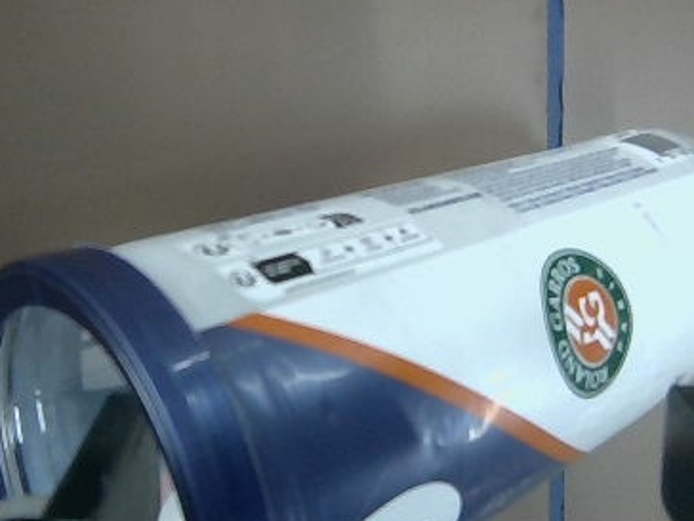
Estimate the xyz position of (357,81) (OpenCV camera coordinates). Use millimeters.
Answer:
(3, -46, 224)

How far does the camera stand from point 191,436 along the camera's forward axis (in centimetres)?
12.1

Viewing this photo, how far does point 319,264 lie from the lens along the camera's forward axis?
0.15m

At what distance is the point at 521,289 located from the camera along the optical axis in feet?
0.56

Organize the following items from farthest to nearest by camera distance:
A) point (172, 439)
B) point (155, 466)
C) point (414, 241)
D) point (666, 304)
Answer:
point (666, 304) → point (414, 241) → point (155, 466) → point (172, 439)

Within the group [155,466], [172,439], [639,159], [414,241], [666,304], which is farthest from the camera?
[639,159]

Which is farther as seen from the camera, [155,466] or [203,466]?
[155,466]

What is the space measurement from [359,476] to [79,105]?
9.0 centimetres

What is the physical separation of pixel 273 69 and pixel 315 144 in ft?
0.07

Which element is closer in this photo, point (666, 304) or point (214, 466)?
point (214, 466)

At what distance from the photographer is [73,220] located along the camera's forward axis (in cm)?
17.6

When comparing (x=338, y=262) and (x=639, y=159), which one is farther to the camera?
(x=639, y=159)

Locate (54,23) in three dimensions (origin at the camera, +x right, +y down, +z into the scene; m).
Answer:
(-0.055, -0.045, 0.165)

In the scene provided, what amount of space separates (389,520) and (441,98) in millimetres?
138

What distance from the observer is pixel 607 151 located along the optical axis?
22.9 centimetres

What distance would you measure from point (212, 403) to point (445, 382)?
4.3 centimetres

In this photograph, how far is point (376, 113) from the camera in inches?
9.11

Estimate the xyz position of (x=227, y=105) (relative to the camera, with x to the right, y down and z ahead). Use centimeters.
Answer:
(-2.7, -3.4, 19.7)

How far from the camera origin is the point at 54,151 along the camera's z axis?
0.17 meters

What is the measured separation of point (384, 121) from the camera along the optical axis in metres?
0.23

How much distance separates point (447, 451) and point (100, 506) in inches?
2.30

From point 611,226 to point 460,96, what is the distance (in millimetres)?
73

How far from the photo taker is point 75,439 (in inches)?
6.53
